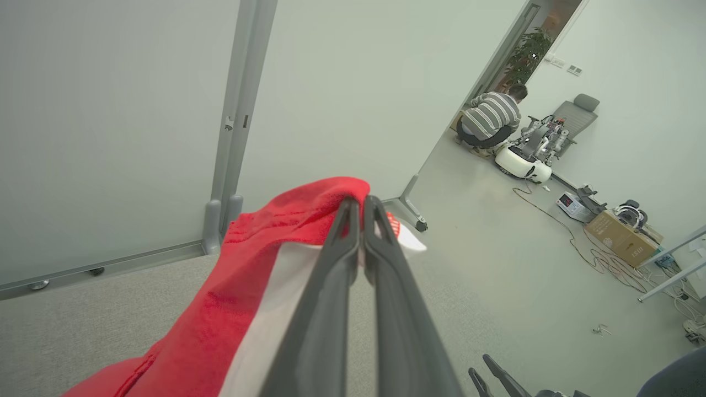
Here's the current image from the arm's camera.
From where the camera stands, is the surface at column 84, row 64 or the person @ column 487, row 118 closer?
The surface at column 84, row 64 is nearer the lens.

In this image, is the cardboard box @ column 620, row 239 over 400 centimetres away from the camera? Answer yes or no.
no

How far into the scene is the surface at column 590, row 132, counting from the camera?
Close to 105.2 inches.

